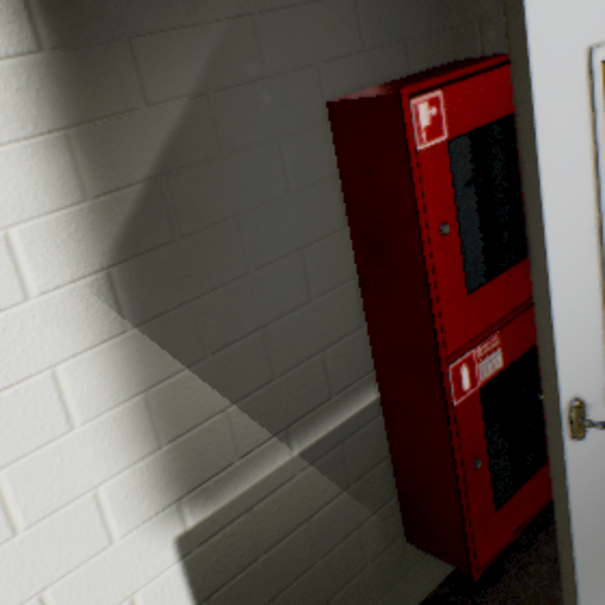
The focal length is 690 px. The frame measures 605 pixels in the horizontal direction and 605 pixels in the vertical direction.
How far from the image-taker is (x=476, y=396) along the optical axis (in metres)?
2.24

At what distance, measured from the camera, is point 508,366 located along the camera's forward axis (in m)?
2.35

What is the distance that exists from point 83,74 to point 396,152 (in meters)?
0.85

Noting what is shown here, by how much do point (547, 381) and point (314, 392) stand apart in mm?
666

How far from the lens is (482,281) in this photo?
2.18 metres

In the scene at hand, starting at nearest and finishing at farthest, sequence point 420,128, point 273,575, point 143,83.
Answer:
point 143,83
point 420,128
point 273,575

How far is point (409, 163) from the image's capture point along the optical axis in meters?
1.87

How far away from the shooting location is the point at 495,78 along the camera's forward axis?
6.81 feet

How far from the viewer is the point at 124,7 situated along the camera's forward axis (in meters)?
1.54

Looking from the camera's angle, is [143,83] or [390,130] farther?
[390,130]

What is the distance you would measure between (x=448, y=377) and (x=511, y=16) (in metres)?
1.03

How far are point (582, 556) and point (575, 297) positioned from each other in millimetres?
799

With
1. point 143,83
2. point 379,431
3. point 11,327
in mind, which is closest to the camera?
point 11,327

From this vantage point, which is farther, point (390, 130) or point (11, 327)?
point (390, 130)

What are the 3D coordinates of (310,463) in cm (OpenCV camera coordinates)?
(2, 50, 218)

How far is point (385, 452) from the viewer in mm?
2432

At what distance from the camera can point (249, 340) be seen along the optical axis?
1941mm

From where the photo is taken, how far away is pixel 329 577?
91.3 inches

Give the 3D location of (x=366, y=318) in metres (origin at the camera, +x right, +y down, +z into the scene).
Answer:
(0.20, 0.05, 2.26)

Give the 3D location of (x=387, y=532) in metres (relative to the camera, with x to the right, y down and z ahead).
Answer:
(0.29, 0.81, 2.50)

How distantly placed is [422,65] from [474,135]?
39cm

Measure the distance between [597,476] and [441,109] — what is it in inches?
44.1

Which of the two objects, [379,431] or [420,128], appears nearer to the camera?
[420,128]
